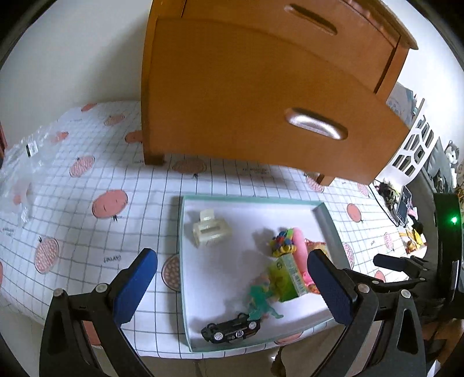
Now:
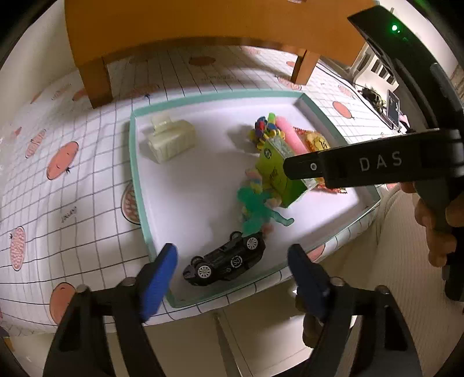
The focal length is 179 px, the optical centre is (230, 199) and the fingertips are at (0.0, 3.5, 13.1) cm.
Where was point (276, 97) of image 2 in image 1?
[300, 205]
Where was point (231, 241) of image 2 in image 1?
[238, 319]
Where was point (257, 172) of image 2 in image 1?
[268, 277]
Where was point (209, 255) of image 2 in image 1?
[221, 324]
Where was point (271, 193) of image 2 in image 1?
[274, 292]
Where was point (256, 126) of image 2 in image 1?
[277, 239]
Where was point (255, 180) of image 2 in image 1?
[264, 283]
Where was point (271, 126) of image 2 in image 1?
[287, 241]
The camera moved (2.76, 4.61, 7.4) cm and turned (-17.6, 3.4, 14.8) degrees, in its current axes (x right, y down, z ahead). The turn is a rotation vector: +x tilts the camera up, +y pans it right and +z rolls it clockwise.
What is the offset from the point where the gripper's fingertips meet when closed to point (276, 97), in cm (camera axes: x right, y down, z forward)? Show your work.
Match in image 1: (300, 205)
Lens distortion: too large to triangulate
Depth ≈ 26.1 cm
Right of the camera ≈ 7.8 cm
Down from the camera ≈ -17.3 cm
From the fingertips = (right, down, depth) − fingertips = (7.8, -17.3, 26.1) − (0.0, 3.5, 13.1) = (7.8, -20.8, 13.0) cm
Would the fingertips close on that exact spot? no
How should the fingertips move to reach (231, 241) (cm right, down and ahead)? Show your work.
Match in image 1: (238, 319)
Lens distortion: too large to triangulate
Depth ≈ 14.2 cm
Right of the camera = (x − centre x) × depth ÷ focal length = (231 − 230) × 14.2 ÷ 179 = 0.1 cm
Down from the camera = (y − centre y) × depth ÷ focal length = (241 − 199) × 14.2 ÷ 179 = 3.3 cm
From the fingertips = (right, down, depth) − fingertips = (0.1, 3.3, 14.2) − (0.0, 3.5, 13.1) = (0.1, -0.2, 1.1) cm
Would the fingertips close on that exact spot? maybe
